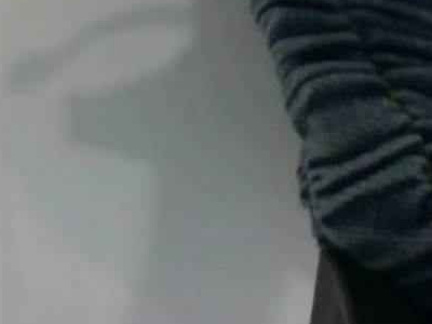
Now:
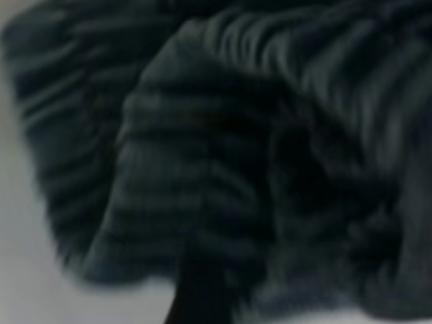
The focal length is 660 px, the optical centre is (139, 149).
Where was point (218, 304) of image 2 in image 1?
on the gripper
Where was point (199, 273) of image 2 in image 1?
on the gripper
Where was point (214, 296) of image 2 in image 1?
on the gripper
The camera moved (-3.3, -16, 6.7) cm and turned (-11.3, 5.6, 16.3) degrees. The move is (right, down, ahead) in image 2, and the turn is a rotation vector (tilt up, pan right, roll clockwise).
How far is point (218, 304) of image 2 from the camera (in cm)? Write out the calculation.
Same point in image 1: it moves with the camera, so can't triangulate
Estimated depth ≈ 10.4 cm
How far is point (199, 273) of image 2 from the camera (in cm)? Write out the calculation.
Same point in image 1: it moves with the camera, so can't triangulate
Estimated depth ≈ 11.4 cm
